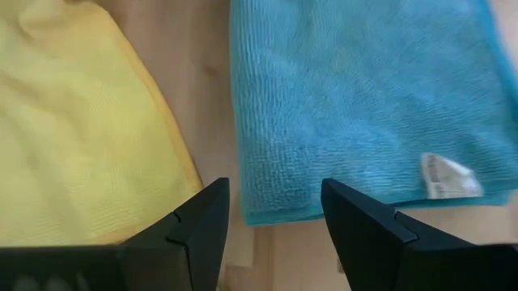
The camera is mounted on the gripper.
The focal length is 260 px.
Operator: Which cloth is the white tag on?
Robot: The blue one
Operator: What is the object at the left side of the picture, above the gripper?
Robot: A yellow cloth or towel
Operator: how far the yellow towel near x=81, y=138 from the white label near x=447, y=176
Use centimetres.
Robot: 18.4 centimeters
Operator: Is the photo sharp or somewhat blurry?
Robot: Somewhat blurry
